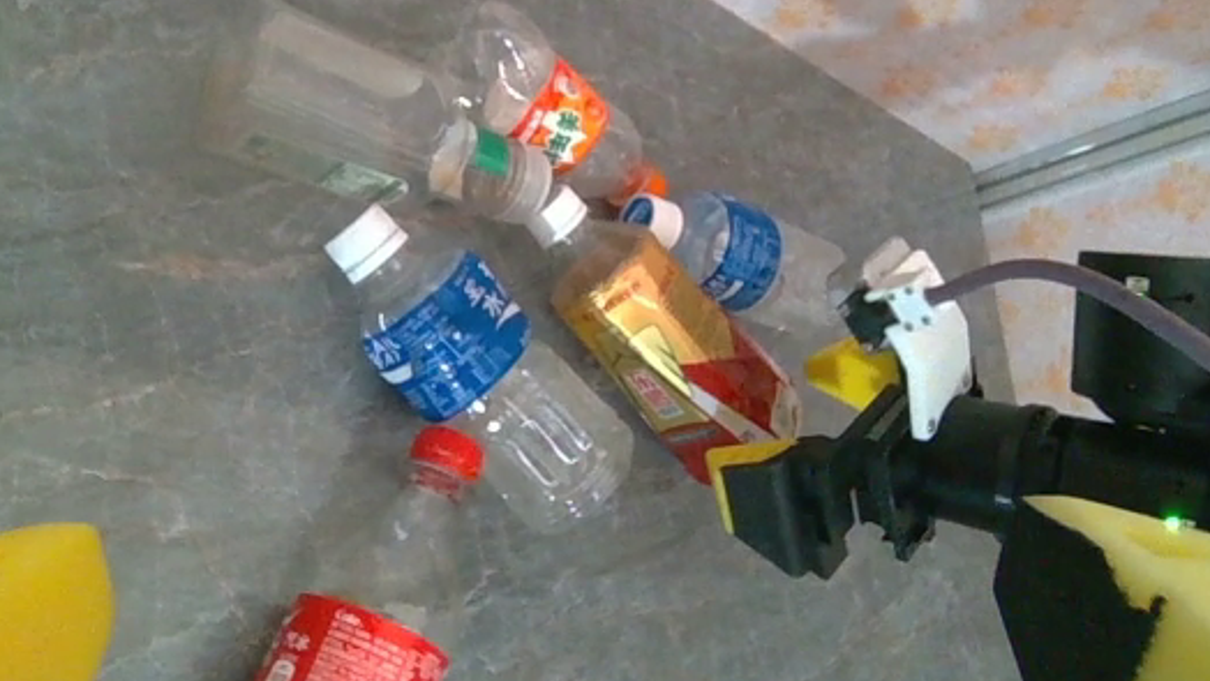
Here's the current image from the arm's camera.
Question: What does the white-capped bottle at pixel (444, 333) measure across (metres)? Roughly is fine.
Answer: Around 0.06m.

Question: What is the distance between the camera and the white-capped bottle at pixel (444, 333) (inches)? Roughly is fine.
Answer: Around 15in.

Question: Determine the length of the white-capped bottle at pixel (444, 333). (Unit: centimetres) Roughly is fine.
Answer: Around 16cm.

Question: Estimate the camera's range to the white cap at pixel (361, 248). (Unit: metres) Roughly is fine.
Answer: Around 0.38m.

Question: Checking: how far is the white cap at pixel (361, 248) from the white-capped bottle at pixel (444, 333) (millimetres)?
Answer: Around 50mm.

